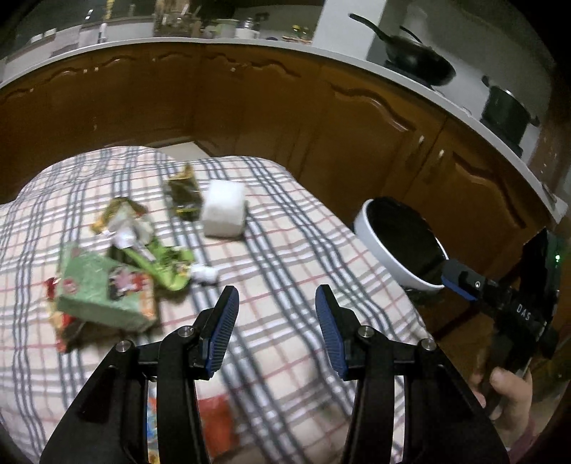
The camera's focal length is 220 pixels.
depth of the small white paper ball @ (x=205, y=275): 20.2 cm or so.
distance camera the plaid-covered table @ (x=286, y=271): It's 24.2 cm away.
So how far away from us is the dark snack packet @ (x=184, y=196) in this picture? 25.4 cm from the camera.
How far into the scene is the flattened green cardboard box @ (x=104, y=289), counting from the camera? I'd say 12.5 cm.
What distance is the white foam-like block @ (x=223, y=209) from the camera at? That's 24.6 cm.
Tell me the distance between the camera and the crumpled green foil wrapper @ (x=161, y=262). Estimated at 18.5 cm.
